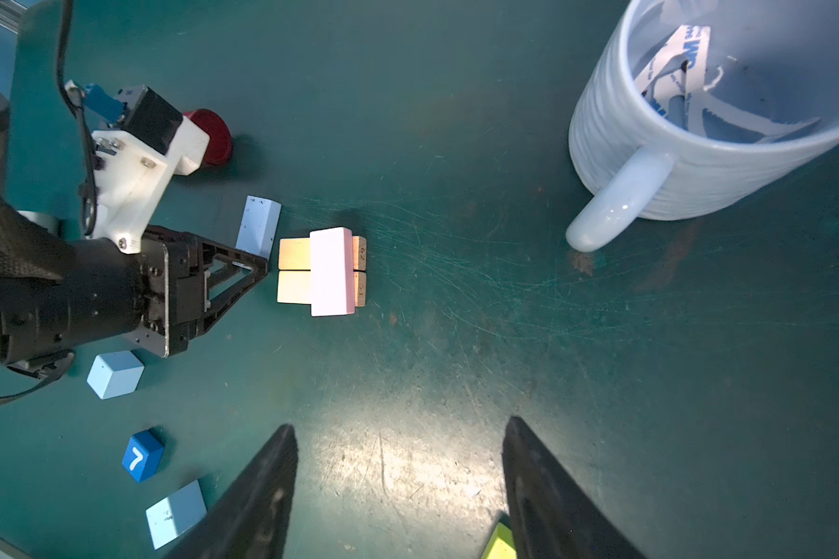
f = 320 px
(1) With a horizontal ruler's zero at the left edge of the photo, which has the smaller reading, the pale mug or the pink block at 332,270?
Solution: the pink block
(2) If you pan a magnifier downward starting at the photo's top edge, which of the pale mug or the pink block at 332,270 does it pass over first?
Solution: the pale mug
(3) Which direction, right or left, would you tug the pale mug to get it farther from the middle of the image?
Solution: right
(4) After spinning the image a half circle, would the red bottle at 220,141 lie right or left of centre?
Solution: right
